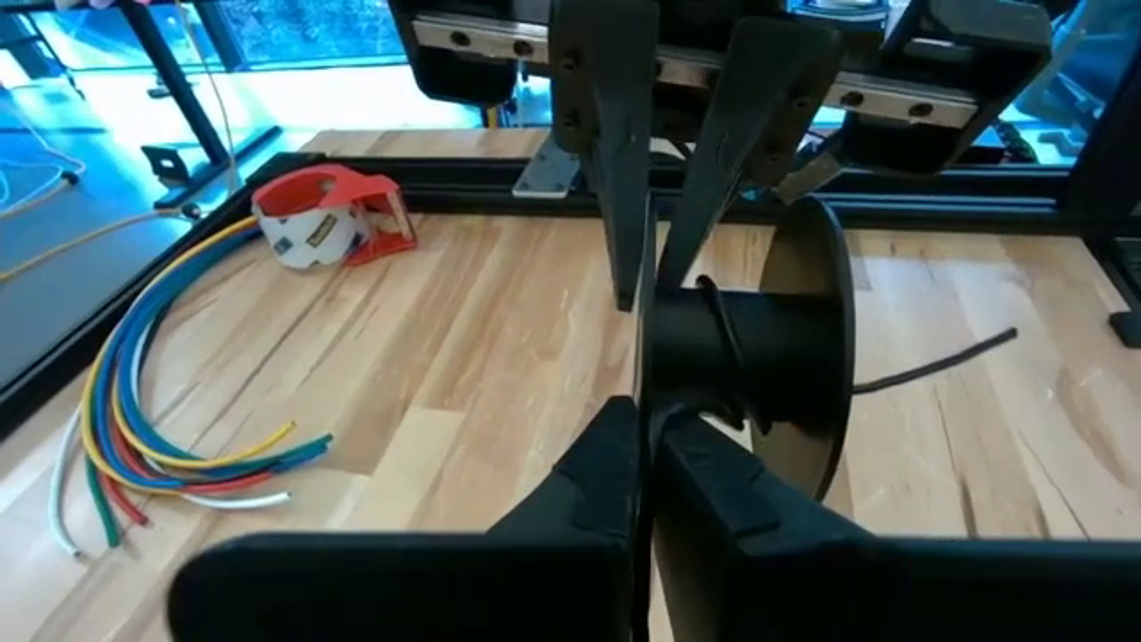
From the camera's view, can you rule out the spool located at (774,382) being to the left of the red tape dispenser?

yes

Someone sees this photo reflected in a mirror. Which half, right or left, should they look at to find the spool?

left

If one sentence says the red tape dispenser is not left of centre and another says the red tape dispenser is not right of centre, which sentence is wrong, the second or the first?

the first

Suppose you skip the spool except when it is nearer the camera than the red tape dispenser. Do you skip the spool?

no

